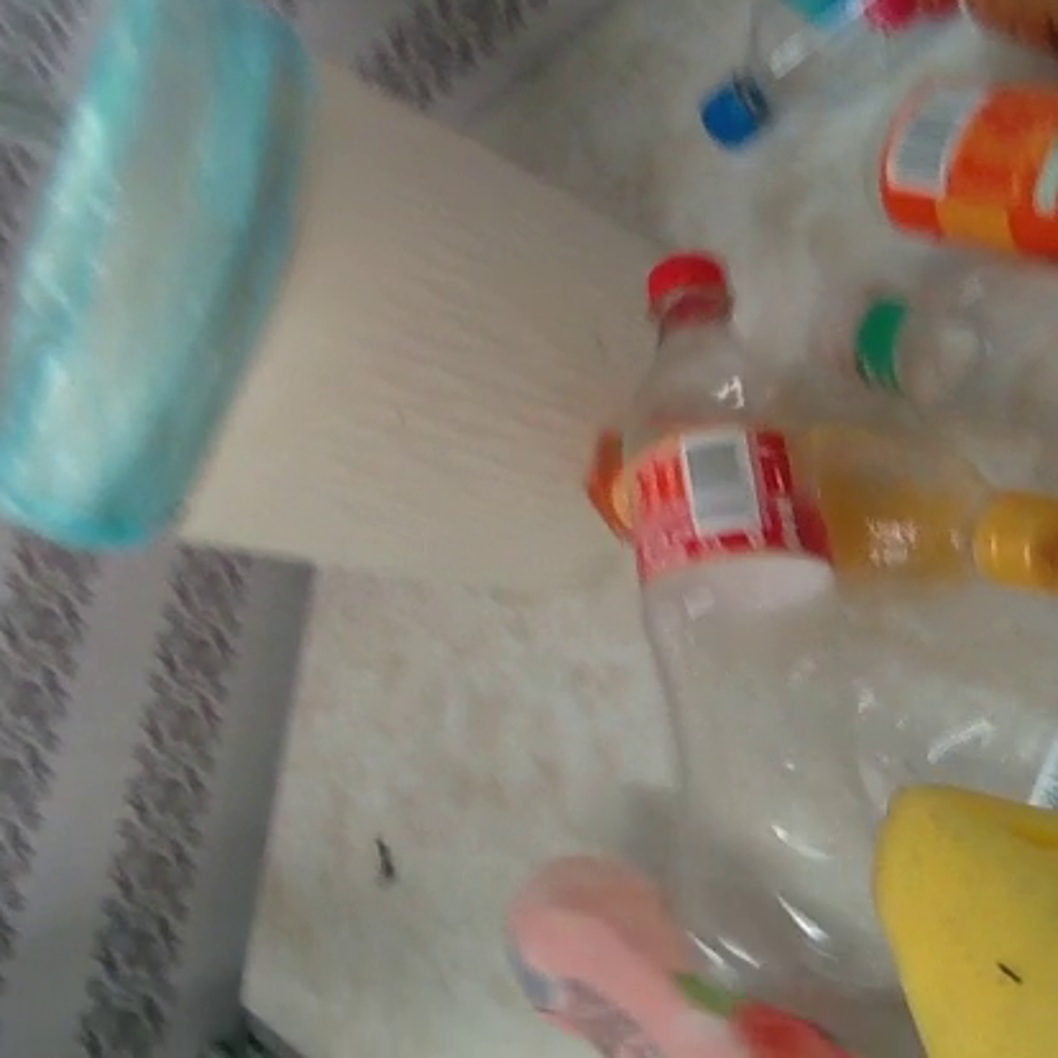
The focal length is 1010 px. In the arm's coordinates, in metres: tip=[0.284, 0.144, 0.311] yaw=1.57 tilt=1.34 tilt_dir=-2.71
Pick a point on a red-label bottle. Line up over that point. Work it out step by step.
Red-label bottle: pixel (716, 576)
Going straight down, the gripper lands: right of the picture
Gap right in the picture ≈ -0.105 m
Gap up in the picture ≈ 0.126 m
Picture right, in the arm's axes = (cos(yaw), sin(yaw)) = (cos(1.57), sin(1.57)) = (0.001, 1.000)
Picture up, in the arm's axes = (-sin(yaw), cos(yaw)) = (-1.000, 0.001)
Move = gap right × picture right + gap up × picture up = -0.105 × (0.001, 1.000) + 0.126 × (-1.000, 0.001) = (-0.126, -0.105) m
New position = tip + move = (0.284, 0.144) + (-0.126, -0.105) = (0.158, 0.039) m
Distance to move = √((-0.126)² + (-0.105)²) = 0.164 m
Lined up before the move (within 0.02 m)? 0.164 ≥ 0.02, so no
